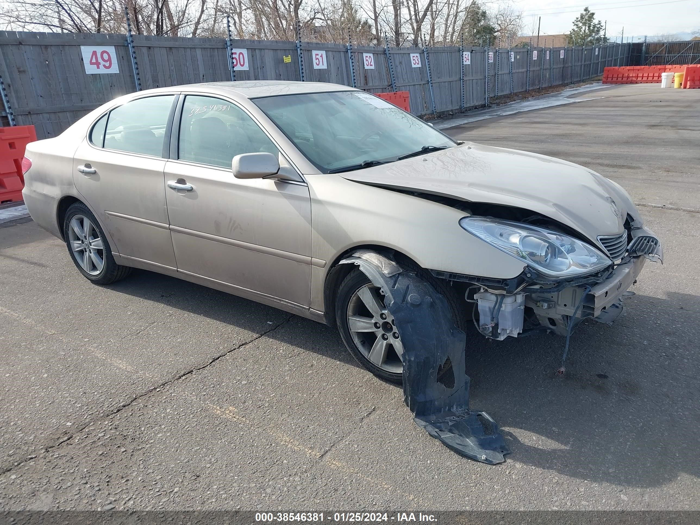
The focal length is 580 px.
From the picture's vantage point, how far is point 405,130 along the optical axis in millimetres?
4414

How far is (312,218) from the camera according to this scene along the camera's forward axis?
11.2 ft

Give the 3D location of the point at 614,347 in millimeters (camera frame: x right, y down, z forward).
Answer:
(1691, 546, 3676)

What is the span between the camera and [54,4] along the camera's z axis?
53.5 feet

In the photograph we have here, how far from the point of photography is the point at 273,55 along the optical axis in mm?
14219

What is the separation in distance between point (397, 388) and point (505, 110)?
20.3m

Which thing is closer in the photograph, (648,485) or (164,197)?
(648,485)

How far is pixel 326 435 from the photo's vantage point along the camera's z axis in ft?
9.67

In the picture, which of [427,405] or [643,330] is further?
[643,330]

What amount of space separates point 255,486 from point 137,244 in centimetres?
251

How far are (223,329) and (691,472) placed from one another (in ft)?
9.67

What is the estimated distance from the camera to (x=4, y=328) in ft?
14.1

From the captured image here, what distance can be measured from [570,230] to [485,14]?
46.2m

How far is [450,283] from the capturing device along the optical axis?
10.2 ft

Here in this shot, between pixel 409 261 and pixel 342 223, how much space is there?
445 millimetres

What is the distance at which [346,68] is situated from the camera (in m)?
16.2

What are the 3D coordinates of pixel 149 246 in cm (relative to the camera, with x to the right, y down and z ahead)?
(-153, -12, 439)

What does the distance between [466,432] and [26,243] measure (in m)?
5.74

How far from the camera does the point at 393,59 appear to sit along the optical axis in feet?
57.9

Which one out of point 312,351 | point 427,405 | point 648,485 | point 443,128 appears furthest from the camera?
point 443,128

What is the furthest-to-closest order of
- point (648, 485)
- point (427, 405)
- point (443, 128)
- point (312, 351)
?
1. point (443, 128)
2. point (312, 351)
3. point (427, 405)
4. point (648, 485)

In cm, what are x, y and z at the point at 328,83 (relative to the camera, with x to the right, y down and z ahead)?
(-18, -146, 471)

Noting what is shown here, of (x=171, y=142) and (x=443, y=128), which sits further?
(x=443, y=128)
